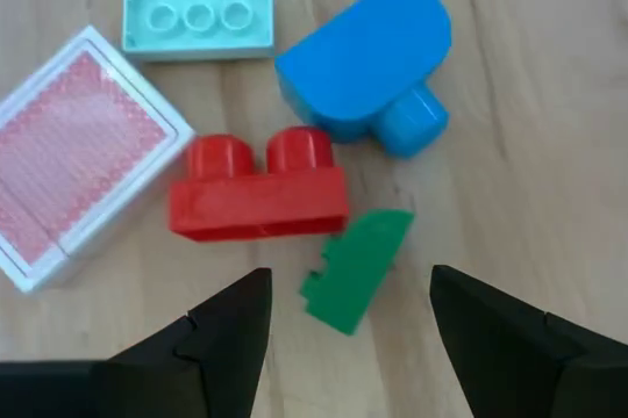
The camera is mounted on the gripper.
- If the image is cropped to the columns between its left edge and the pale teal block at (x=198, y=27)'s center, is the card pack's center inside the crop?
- yes
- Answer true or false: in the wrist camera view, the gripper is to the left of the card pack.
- false
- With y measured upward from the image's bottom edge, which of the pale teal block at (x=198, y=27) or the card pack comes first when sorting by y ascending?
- the card pack
